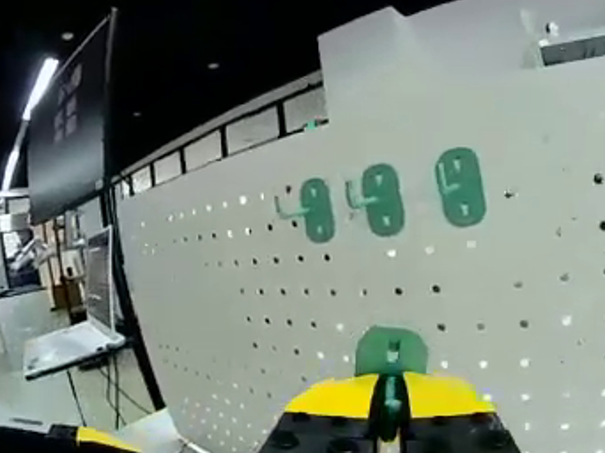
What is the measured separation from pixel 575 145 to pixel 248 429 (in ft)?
1.318

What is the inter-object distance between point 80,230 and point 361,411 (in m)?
5.295

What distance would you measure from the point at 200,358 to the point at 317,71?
3580 millimetres

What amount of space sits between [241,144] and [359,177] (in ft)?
14.835

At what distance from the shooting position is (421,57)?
8.436 ft

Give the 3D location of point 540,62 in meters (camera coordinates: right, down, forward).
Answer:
(1.265, -0.900, 1.596)

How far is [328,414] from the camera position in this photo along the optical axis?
0.082 m

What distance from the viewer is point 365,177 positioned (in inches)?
9.28

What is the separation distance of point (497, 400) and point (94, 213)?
5.061 m

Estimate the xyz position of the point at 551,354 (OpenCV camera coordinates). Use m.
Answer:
(0.139, 0.079, 0.173)

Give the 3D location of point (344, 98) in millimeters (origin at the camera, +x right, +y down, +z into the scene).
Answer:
(309, -1018, 2846)

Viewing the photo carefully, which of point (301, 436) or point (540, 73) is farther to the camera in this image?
point (540, 73)

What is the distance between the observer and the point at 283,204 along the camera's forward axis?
0.284 metres

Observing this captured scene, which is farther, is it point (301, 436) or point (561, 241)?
point (561, 241)

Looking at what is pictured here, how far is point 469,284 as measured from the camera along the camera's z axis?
0.659 feet

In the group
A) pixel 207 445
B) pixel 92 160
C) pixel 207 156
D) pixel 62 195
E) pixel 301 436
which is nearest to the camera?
pixel 301 436

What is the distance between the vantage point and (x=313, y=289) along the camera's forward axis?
0.276 meters

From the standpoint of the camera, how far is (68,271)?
13.568ft

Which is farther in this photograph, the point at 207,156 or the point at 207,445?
the point at 207,156

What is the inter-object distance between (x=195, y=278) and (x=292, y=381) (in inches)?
5.75

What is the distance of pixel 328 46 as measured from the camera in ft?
9.531

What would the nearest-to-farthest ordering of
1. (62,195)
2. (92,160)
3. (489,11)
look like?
1. (92,160)
2. (62,195)
3. (489,11)

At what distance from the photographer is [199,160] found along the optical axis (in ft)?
16.304
